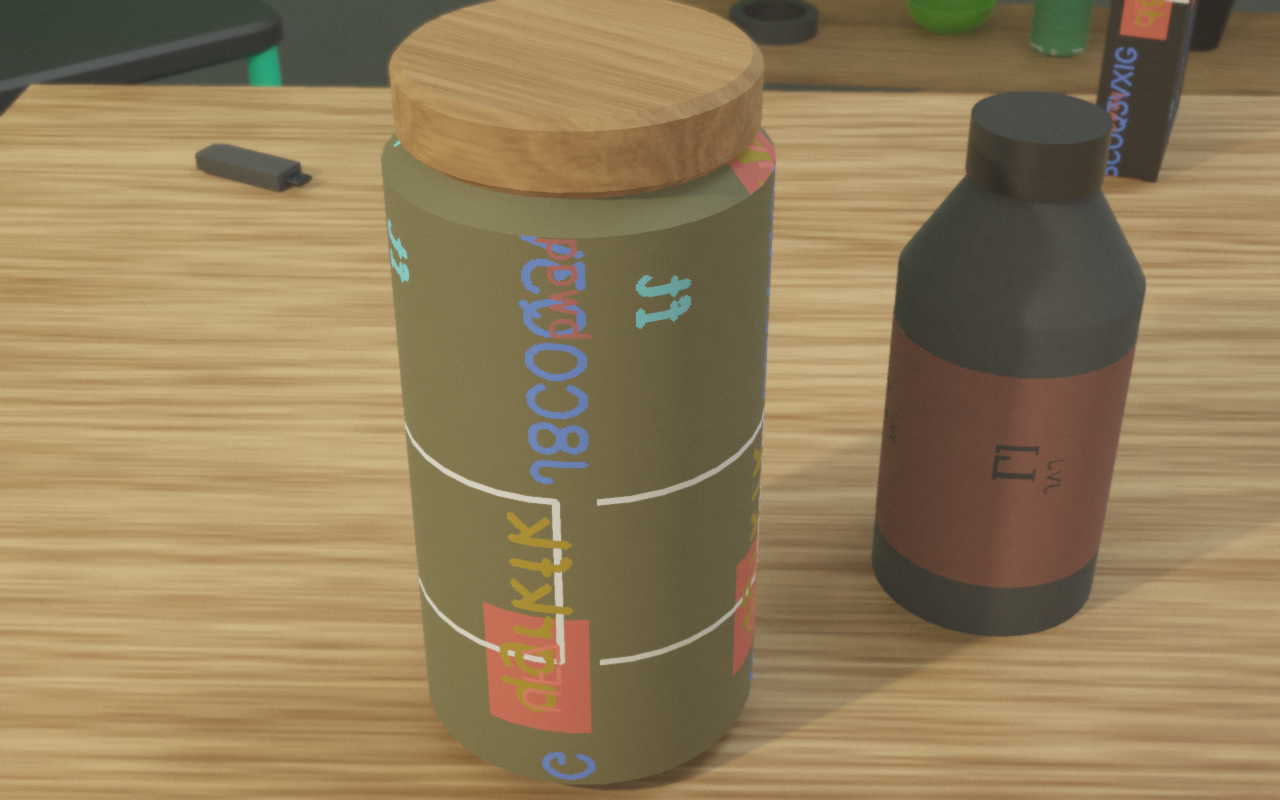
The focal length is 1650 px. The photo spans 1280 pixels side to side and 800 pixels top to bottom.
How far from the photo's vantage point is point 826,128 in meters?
0.663

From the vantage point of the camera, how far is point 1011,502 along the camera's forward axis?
375mm

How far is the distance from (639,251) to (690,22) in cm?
5.5

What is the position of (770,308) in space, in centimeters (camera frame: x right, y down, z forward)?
(4.2, -3.0, 53.6)

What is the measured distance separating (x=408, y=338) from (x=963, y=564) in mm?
150

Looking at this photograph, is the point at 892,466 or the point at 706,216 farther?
the point at 892,466

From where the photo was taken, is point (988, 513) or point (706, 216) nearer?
point (706, 216)

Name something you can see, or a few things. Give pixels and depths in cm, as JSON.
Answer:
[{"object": "jar", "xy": [583, 374], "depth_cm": 29.4}, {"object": "plug", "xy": [251, 167], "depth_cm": 61.2}]

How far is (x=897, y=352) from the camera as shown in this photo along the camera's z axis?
38.0 centimetres

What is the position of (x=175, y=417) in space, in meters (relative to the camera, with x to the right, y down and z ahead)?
(-0.135, 0.005, 0.480)

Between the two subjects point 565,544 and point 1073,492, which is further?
point 1073,492

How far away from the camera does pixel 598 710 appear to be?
33.6 centimetres

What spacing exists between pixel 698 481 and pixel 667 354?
0.102ft

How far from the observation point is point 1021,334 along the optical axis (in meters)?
0.353

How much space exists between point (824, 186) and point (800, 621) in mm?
255

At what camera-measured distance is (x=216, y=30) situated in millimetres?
1457

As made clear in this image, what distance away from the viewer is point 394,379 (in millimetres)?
498

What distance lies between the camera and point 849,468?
457mm
